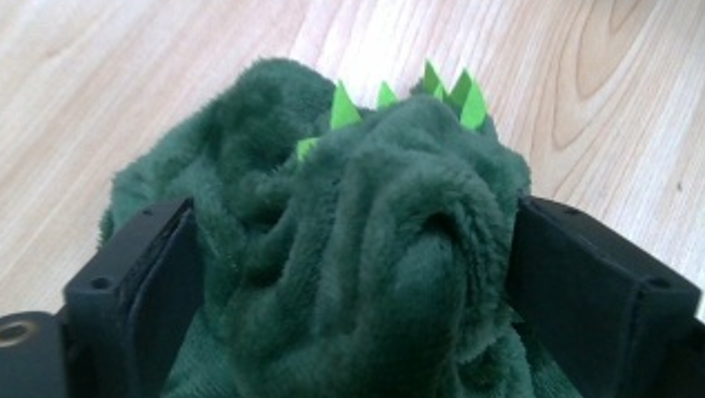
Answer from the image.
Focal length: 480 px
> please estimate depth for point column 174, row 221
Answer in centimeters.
8.9
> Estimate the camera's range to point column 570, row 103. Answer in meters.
0.227
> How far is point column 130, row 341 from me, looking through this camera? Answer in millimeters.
67
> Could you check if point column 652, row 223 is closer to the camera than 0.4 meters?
Yes.
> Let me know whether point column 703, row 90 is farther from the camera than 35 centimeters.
No.
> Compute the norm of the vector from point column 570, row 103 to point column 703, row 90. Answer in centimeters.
6.1
